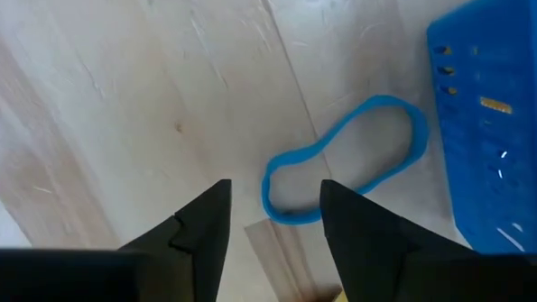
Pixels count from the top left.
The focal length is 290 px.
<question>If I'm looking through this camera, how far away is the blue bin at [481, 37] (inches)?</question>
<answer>2.9 in</answer>
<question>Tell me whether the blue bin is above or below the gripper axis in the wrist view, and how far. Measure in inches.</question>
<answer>up: 2.1 in</answer>
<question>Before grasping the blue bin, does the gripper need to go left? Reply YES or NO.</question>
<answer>NO</answer>
